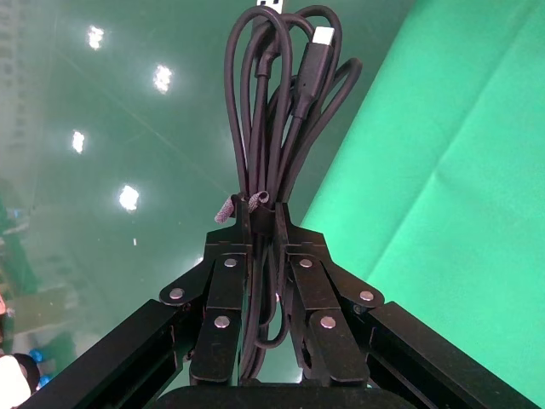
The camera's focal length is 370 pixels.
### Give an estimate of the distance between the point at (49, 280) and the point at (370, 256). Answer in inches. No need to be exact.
About 45 in

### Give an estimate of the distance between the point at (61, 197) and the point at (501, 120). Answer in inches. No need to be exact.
About 42 in

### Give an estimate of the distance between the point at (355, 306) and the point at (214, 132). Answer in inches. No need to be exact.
About 22 in

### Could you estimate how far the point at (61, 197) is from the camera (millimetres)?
About 1029 mm

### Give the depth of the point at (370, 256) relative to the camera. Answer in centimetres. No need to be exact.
About 49 cm

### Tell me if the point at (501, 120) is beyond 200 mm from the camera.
Yes

